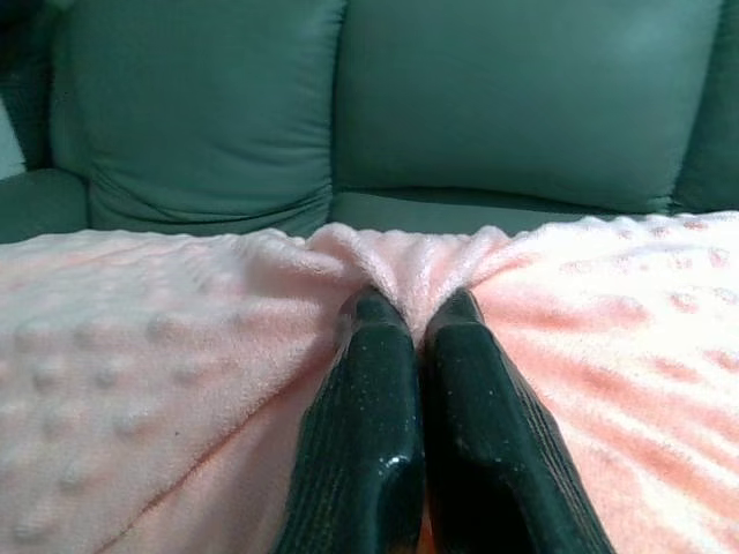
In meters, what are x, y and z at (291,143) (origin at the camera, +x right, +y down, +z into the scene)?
(-0.135, -0.232, 0.813)

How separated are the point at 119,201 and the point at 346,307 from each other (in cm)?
92.3

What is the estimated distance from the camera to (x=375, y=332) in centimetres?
7.2

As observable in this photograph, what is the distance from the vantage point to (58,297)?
15.8cm

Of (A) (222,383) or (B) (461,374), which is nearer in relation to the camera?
(B) (461,374)

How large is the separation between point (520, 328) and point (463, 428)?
0.05 metres

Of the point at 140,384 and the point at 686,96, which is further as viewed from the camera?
the point at 686,96

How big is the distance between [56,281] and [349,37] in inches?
27.14

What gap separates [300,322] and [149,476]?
0.04m

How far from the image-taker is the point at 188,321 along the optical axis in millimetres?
117

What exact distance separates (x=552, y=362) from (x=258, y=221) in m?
0.79

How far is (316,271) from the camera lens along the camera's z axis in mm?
111

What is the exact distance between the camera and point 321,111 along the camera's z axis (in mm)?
803

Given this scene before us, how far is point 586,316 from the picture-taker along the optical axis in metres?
0.11

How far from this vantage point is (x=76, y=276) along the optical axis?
0.18m

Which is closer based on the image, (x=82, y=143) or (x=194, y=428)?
(x=194, y=428)

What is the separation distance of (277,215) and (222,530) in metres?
0.80

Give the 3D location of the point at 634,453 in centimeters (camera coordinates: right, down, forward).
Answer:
(5.2, 3.5, 9.2)

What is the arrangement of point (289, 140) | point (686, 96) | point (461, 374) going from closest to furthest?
point (461, 374) < point (686, 96) < point (289, 140)

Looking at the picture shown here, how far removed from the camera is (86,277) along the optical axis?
178 millimetres

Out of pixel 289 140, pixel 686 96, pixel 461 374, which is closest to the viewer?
pixel 461 374

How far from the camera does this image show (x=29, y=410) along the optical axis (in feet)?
0.37

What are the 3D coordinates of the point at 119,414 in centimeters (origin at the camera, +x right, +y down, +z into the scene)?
(-5.6, 3.1, 10.4)
